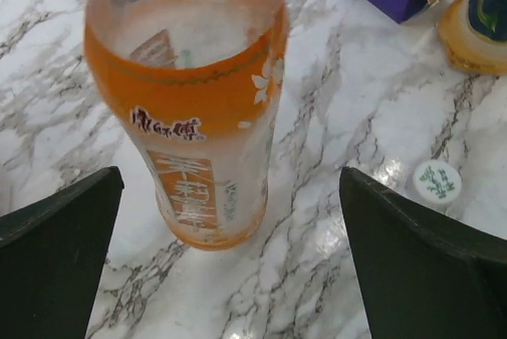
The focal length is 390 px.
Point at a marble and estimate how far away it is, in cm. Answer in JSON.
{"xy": [344, 82], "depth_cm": 29.2}
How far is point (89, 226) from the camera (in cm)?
11.8
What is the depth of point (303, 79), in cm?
29.7
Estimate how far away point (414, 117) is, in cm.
27.4
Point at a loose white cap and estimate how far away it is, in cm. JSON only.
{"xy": [438, 180], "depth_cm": 24.3}
